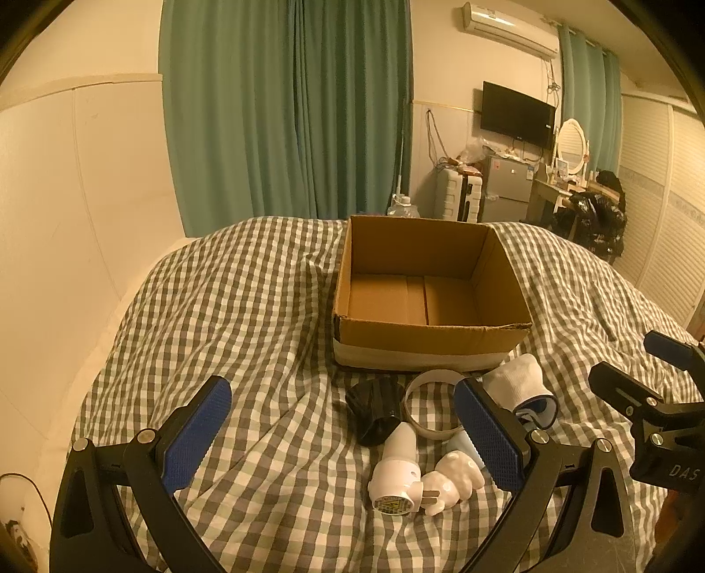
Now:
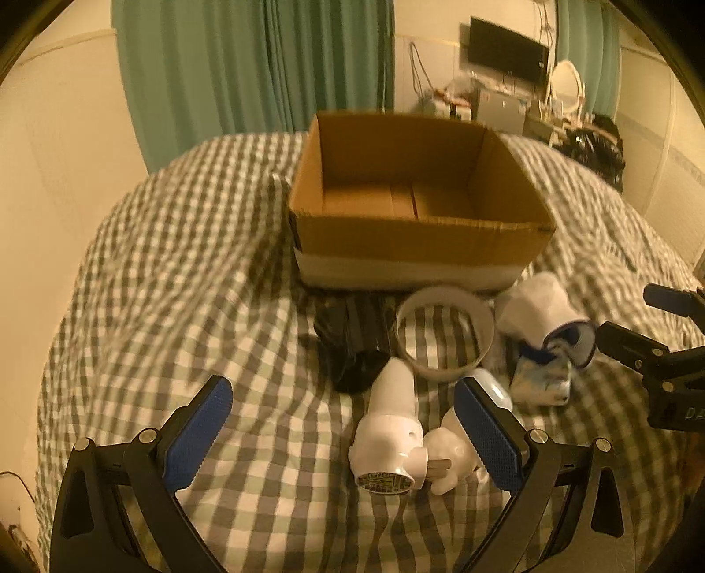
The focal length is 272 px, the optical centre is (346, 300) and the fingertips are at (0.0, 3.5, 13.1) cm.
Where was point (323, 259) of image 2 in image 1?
[354, 348]
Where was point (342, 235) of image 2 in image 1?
[370, 334]
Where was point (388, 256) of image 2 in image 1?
[403, 348]
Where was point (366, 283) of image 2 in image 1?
[385, 365]
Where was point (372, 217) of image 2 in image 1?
[393, 324]
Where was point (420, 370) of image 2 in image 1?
[421, 431]
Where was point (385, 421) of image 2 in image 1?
[394, 463]
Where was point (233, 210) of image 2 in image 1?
[276, 291]
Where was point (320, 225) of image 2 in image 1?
[356, 326]
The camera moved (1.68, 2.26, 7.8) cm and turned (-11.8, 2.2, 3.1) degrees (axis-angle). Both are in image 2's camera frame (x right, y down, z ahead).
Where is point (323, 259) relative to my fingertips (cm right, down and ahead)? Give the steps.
Same point in image 1: (354, 348)
Lens distortion: small
Without the rotation = (354, 348) rotated by (11.8, -2.2, -3.1) degrees = (345, 291)
Parallax in y = 291 - 259 = 32 px
Pixels from centre = 291 - 300 = -9 px
Depth = (focal length × move down - pixels from centre × move ahead) / parallax = (272 × 2.26 - (-9) × 7.8) / 32 = (614.72 - (-70.2)) / 32 = 684.92 / 32 = 21.4 cm
Right of the camera = (x - centre x) × depth / focal length = (323 - 346) × 21.4 / 272 = -1.8 cm
Down from the camera = (y - centre y) × depth / focal length = (259 - 300) × 21.4 / 272 = -3.2 cm
From the fingertips = (right, down, depth) - fingertips = (-1.8, -3.2, 21.4) - (0.0, 3.5, 13.1) = (-1.8, -6.7, 8.3) cm
Between the fingers? no
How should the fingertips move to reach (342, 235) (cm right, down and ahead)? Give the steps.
Same point in image 1: (370, 334)
Lens distortion: small
Without the rotation = (370, 334) rotated by (11.8, -2.2, -3.1) degrees = (360, 277)
Parallax in y = 277 - 235 = 42 px
Pixels from centre = 277 - 300 = -23 px
Depth = (focal length × move down - pixels from centre × move ahead) / parallax = (272 × 2.26 - (-23) × 7.8) / 42 = (614.72 - (-179.4)) / 42 = 794.12 / 42 = 18.9 cm
Right of the camera = (x - centre x) × depth / focal length = (342 - 346) × 18.9 / 272 = -0.3 cm
Down from the camera = (y - centre y) × depth / focal length = (235 - 300) × 18.9 / 272 = -4.5 cm
From the fingertips = (right, down, depth) - fingertips = (-0.3, -4.5, 18.9) - (0.0, 3.5, 13.1) = (-0.3, -8.0, 5.8) cm
Between the fingers? no
